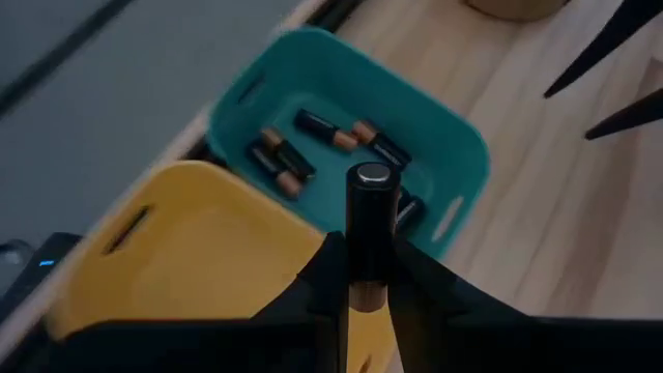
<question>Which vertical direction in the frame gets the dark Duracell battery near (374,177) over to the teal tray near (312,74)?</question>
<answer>up</answer>
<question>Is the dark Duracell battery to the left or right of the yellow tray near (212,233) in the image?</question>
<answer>right</answer>
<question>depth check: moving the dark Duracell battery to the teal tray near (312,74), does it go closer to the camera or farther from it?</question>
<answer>farther</answer>
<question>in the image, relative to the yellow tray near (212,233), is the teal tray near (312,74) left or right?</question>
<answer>right</answer>
